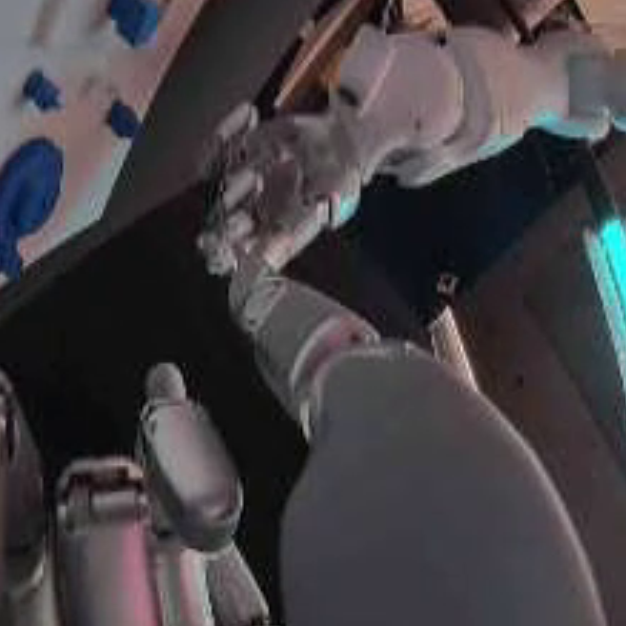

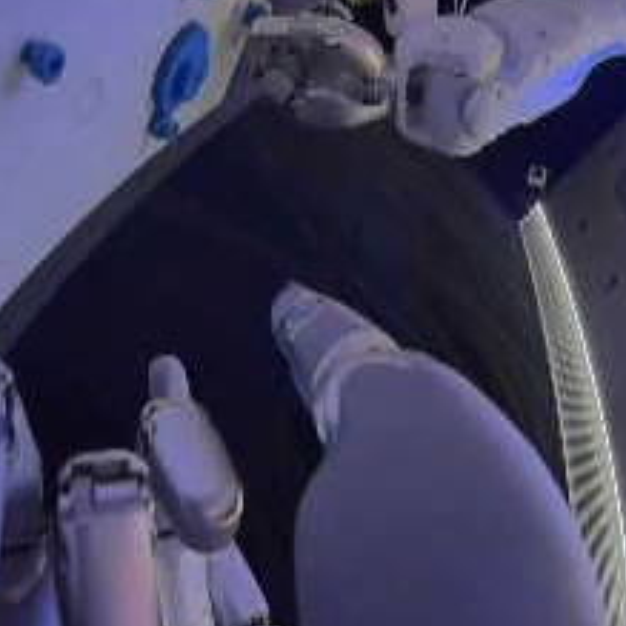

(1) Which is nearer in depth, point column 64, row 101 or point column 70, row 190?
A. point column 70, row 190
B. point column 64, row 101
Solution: B
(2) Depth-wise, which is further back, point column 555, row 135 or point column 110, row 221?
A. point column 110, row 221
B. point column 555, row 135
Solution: B
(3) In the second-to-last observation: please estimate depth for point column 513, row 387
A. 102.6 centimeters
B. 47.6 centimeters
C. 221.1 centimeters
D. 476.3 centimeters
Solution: C
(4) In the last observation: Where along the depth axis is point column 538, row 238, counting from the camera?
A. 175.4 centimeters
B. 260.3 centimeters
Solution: B
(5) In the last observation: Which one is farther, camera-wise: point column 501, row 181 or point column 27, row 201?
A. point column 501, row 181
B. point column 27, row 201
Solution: A
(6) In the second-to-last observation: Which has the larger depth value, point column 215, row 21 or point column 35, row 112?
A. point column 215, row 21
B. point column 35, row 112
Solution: A
